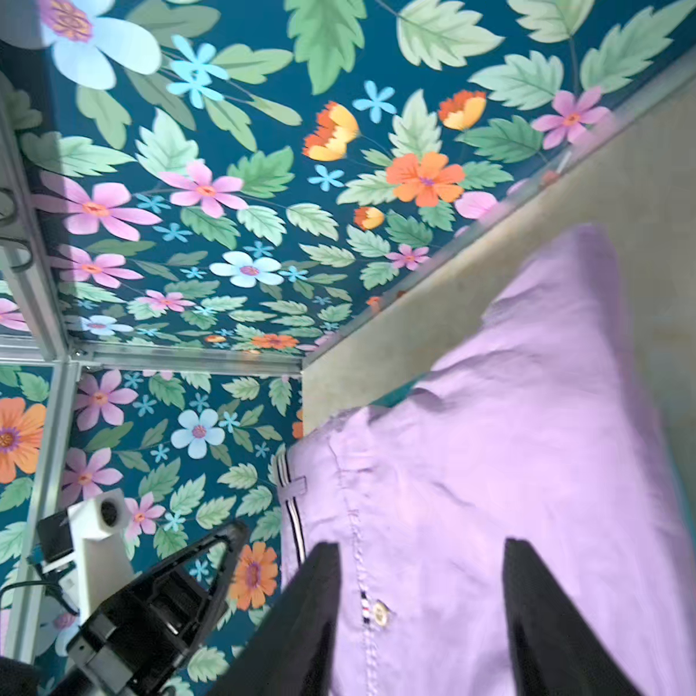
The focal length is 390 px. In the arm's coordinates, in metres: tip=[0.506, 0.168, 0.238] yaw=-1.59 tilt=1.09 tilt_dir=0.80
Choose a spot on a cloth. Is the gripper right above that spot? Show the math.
Cloth: at (518, 445)
Where the gripper would land: (614, 514)
Offset right in the picture ≈ -0.038 m
Offset up in the picture ≈ 0.023 m
Picture right, in the arm's axes = (cos(yaw), sin(yaw)) = (cos(-1.59), sin(-1.59)) = (-0.019, -1.000)
Picture up, in the arm's axes = (-sin(yaw), cos(yaw)) = (1.000, -0.019)
Move = offset right × picture right + offset up × picture up = -0.038 × (-0.019, -1.000) + 0.023 × (1.000, -0.019) = (0.024, 0.038) m
Goal = tip + move = (0.506, 0.168) + (0.024, 0.038) = (0.530, 0.206) m
Distance to move = √(0.024² + 0.038²) = 0.045 m
Lined up (within 0.02 m)? 0.045 ≥ 0.02, so no
